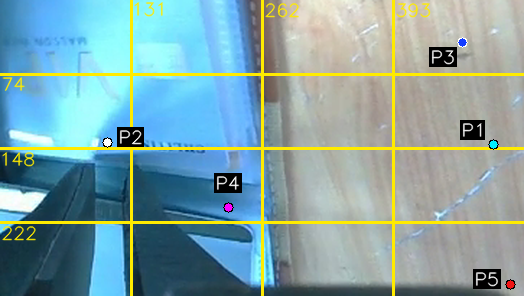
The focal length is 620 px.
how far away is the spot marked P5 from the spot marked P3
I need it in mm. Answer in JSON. {"value_mm": 58}
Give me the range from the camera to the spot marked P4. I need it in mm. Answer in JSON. {"value_mm": 144}
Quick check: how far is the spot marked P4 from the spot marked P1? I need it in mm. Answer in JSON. {"value_mm": 55}
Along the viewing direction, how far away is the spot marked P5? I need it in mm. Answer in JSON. {"value_mm": 151}
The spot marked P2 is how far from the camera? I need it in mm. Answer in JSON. {"value_mm": 142}
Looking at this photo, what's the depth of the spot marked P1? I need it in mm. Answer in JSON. {"value_mm": 134}
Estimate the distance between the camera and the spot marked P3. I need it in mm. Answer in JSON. {"value_mm": 125}
